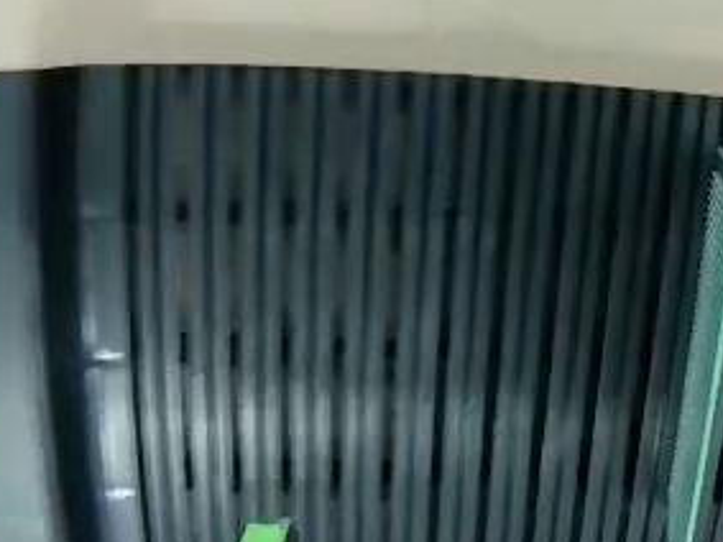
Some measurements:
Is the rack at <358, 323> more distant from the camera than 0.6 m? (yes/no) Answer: no
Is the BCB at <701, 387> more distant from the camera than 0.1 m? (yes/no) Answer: yes
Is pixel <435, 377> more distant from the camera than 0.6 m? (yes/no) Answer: no
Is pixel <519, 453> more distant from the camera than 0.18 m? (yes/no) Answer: yes
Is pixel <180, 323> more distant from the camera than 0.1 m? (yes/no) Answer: yes
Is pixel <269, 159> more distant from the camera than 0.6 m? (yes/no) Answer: no
